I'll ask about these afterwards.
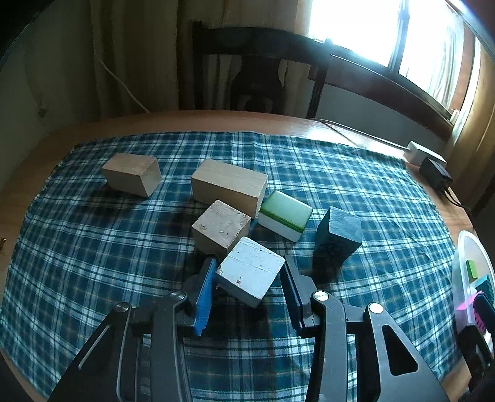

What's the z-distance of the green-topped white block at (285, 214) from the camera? It's roughly 0.147 metres from the lens.
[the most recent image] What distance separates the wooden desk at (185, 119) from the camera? Approximately 0.296 metres.
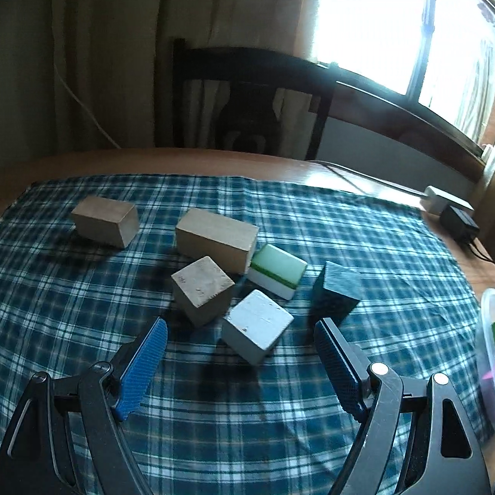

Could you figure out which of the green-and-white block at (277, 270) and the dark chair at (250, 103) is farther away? That would be the dark chair.
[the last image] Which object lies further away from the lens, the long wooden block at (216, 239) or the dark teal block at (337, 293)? Probably the long wooden block.
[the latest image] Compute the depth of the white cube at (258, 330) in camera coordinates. Somewhere near 0.124 metres.
